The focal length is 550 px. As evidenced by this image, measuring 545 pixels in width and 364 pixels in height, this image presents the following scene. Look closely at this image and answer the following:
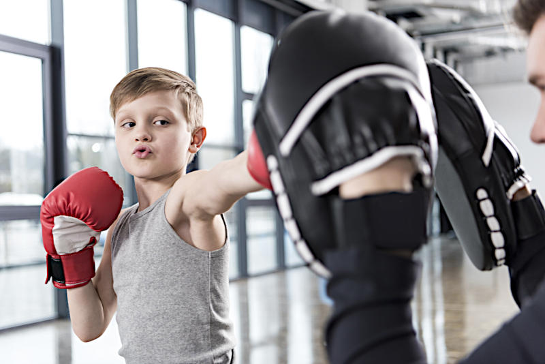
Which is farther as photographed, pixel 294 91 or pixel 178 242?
pixel 178 242

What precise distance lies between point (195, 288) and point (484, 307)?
3.86m

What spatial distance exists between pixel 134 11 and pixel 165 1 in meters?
0.65

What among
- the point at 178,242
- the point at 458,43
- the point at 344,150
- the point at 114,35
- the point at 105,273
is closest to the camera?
the point at 344,150

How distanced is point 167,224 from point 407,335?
64 cm

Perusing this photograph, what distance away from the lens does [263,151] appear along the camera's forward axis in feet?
1.66

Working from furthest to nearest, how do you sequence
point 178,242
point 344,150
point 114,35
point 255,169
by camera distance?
point 114,35
point 178,242
point 255,169
point 344,150

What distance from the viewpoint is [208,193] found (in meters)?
0.78

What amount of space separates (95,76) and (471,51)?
31.9 ft

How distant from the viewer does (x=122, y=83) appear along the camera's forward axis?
114 centimetres

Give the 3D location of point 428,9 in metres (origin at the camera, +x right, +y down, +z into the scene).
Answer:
(2.36, -2.62, 8.30)

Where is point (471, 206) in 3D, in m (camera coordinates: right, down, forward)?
(0.27, 0.03, 0.73)

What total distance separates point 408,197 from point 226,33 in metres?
6.43

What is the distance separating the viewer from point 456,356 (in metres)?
3.01

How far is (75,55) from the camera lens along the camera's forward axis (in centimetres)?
473

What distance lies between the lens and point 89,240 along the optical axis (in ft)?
3.92

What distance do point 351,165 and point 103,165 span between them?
16.0 feet

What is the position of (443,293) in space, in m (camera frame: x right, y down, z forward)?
(1.57, 1.02, 5.02)

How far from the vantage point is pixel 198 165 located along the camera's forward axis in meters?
6.12

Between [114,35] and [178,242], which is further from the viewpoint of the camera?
[114,35]

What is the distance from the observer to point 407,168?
46cm

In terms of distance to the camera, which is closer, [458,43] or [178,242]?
[178,242]

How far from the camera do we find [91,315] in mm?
1169
